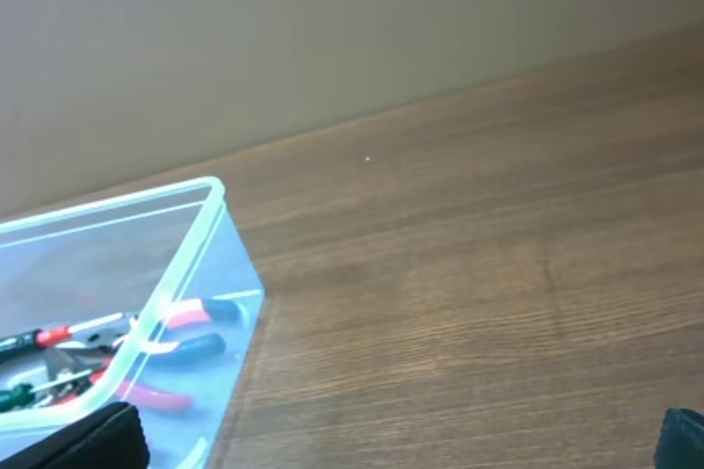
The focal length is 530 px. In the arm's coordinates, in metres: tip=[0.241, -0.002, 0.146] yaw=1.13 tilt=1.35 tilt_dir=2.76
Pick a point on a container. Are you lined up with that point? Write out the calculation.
Container: at (67, 216)
Spot straight below the gripper: below the picture
Offset right in the picture ≈ -0.271 m
Offset up in the picture ≈ 0.256 m
Picture right, in the arm's axes = (cos(yaw), sin(yaw)) = (cos(1.13), sin(1.13)) = (0.427, 0.904)
Picture up, in the arm's axes = (-sin(yaw), cos(yaw)) = (-0.904, 0.427)
Move = offset right × picture right + offset up × picture up = -0.271 × (0.427, 0.904) + 0.256 × (-0.904, 0.427) = (-0.347, -0.136) m
Target = tip + move = (0.241, -0.002) + (-0.347, -0.136) = (-0.106, -0.138) m
Distance to move = √((-0.347)² + (-0.136)²) = 0.373 m
Lined up (within 0.02 m)? 0.373 ≥ 0.02, so no
